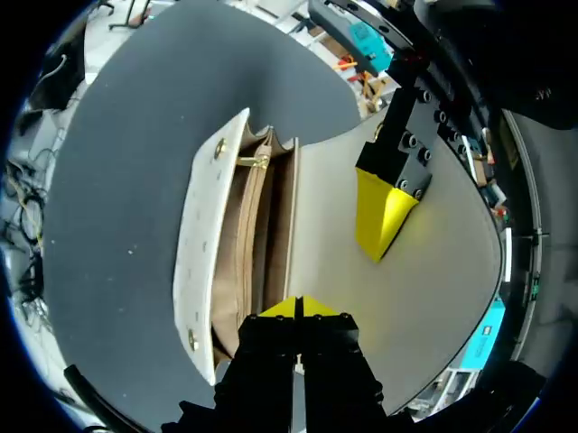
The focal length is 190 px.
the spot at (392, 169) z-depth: 68 mm
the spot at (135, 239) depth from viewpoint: 162 mm
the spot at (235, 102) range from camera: 260 mm
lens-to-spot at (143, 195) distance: 171 mm
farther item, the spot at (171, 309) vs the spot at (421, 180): the spot at (171, 309)
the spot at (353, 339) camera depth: 65 mm
